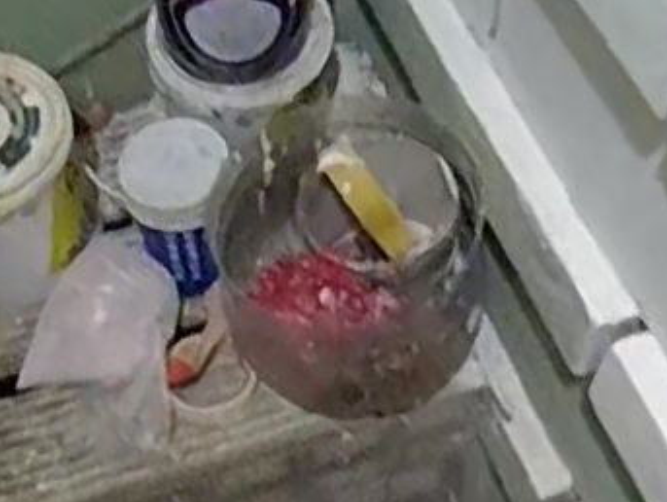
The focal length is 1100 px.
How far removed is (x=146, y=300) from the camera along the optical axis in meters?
1.050

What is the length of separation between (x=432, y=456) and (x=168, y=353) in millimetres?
340

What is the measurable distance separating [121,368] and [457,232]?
35.3cm

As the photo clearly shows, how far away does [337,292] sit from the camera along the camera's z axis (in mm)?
944

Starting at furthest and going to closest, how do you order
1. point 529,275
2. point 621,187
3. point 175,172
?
1. point 175,172
2. point 529,275
3. point 621,187

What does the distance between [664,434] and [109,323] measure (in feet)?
1.699

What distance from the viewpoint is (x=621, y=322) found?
782mm

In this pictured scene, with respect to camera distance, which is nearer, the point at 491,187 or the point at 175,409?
the point at 491,187

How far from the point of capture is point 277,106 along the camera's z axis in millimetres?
1031

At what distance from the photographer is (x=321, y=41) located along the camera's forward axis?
41.29 inches

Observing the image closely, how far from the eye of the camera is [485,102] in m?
0.918

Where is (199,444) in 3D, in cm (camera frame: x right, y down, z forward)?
(-12.5, 18.1, 101.5)

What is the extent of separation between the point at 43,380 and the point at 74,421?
0.236 ft

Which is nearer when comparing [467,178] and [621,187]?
[621,187]

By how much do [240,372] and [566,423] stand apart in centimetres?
30.5

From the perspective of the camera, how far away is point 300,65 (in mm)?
1043

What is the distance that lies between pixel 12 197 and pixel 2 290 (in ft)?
0.530

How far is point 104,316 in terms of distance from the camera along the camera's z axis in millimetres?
1016

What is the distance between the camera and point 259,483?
1.087 metres

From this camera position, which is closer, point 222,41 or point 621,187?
point 621,187

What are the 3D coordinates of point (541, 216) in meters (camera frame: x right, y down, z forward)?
(0.158, -0.025, 0.849)

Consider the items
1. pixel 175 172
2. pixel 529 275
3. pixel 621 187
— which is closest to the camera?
pixel 621 187

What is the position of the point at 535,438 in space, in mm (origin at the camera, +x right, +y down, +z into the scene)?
(187, 174, 1025)
